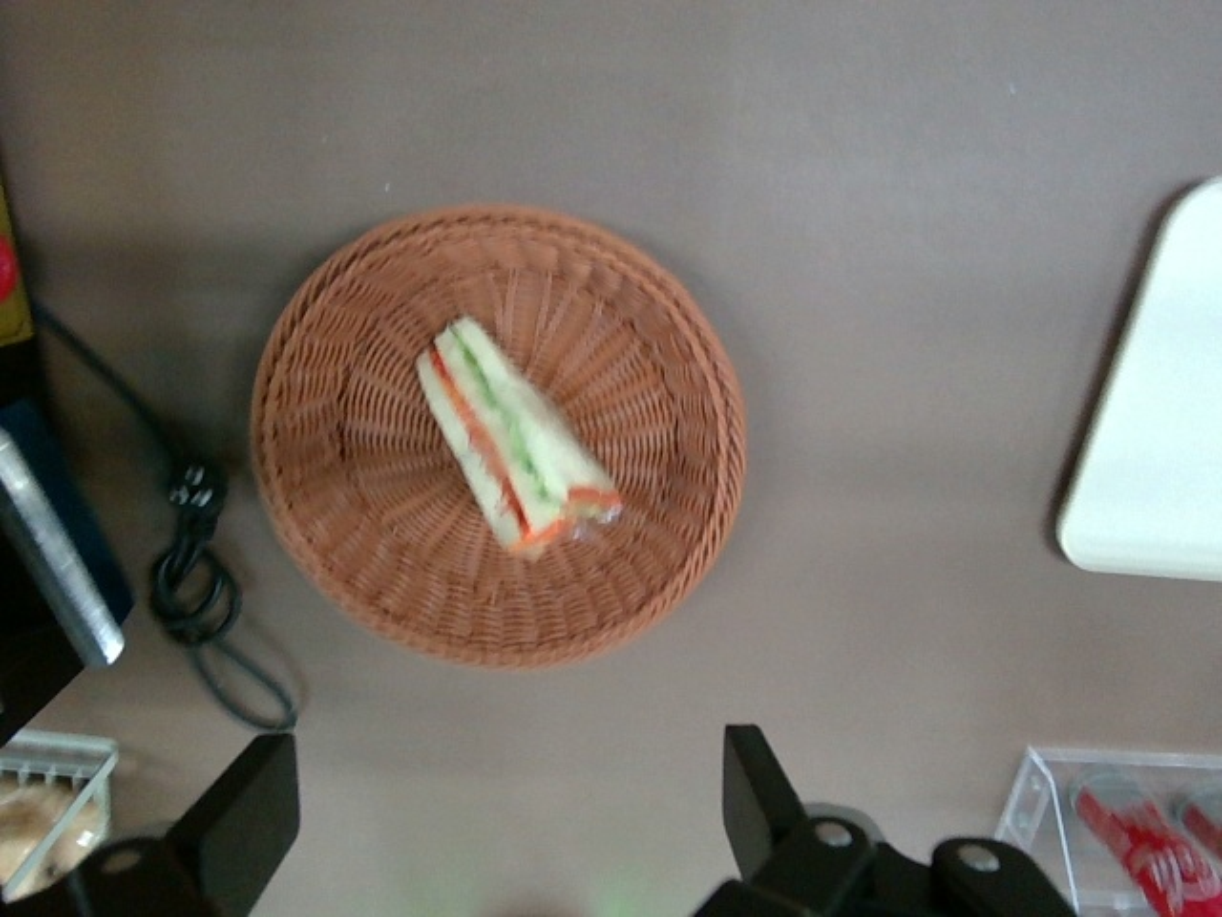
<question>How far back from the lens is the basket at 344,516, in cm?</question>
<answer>48.9 centimetres</answer>
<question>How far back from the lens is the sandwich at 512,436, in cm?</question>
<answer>40.3 centimetres</answer>
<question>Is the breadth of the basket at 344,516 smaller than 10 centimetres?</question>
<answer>nope</answer>
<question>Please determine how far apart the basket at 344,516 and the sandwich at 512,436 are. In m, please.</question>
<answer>0.158 metres</answer>
